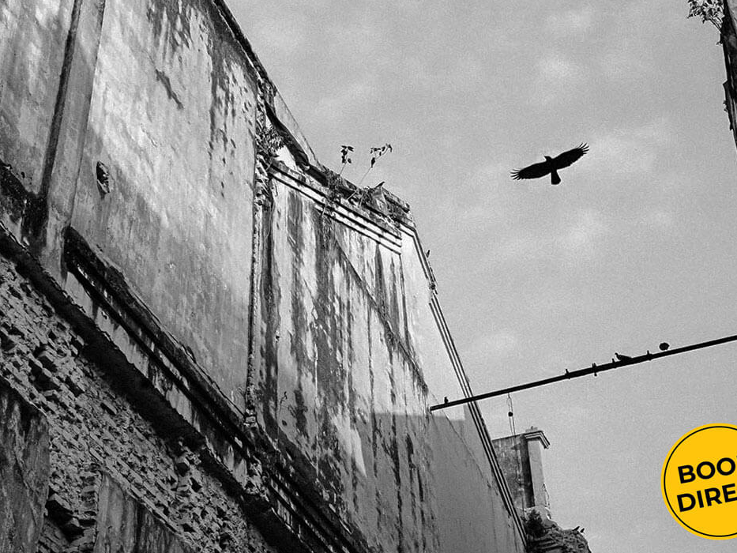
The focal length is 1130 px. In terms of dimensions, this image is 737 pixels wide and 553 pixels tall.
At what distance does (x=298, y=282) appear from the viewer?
1009 centimetres

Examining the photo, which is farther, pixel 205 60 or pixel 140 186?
pixel 205 60

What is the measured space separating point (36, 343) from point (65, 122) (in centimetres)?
149

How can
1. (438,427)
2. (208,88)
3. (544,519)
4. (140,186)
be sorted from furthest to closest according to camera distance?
(544,519) > (438,427) > (208,88) > (140,186)

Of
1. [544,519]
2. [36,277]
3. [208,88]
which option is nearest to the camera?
[36,277]

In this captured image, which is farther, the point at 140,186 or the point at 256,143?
the point at 256,143

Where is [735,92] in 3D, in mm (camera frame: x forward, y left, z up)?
(8990, -2927, 1470)

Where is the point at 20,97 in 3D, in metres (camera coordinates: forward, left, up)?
(6.42, 1.98, 1.02)

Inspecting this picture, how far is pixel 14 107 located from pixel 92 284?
3.58ft

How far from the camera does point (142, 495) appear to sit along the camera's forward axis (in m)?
6.69

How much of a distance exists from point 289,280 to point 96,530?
14.0 feet

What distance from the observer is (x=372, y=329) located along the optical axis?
1181cm

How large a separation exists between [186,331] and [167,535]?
5.34ft

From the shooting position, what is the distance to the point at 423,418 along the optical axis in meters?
12.8

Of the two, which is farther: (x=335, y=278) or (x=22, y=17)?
(x=335, y=278)

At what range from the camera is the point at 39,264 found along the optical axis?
605 cm

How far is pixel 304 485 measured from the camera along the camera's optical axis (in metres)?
8.77

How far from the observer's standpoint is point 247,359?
8597 mm

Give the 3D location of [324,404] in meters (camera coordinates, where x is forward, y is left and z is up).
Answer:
(9.89, 0.39, -1.12)

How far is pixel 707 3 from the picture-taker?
30.1 feet

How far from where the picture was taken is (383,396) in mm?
11533

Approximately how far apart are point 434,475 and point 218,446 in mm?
5385

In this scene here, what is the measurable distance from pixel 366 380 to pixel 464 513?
10.4ft
